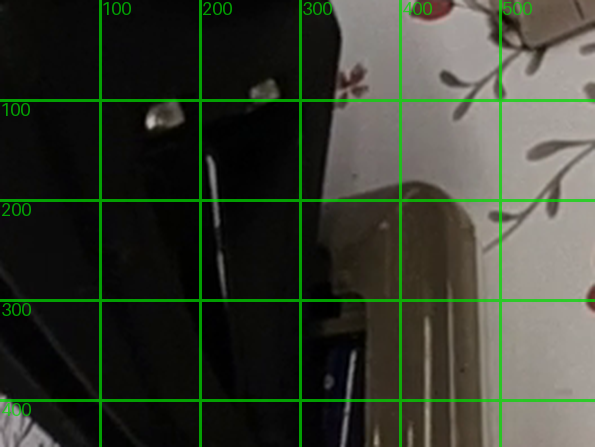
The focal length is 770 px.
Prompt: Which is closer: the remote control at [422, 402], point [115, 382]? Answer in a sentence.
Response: It looks like point [115, 382] is nearer.

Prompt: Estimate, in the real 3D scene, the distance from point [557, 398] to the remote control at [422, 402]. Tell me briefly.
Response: Around 2.5 cm.

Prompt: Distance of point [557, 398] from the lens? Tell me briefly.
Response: 11.8 cm, roughly.

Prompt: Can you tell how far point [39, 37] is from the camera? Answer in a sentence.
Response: That's 6.6 cm.

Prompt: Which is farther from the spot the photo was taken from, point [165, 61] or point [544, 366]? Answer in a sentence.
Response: Point [544, 366] lies farther out.

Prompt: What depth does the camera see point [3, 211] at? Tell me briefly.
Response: 7.5 cm from the camera.

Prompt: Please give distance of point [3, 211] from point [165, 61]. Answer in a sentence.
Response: It's about 2.4 cm.

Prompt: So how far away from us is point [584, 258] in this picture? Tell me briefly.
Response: 12.4 cm or so.

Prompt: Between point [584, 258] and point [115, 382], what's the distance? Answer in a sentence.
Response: It comes to 8.0 cm.

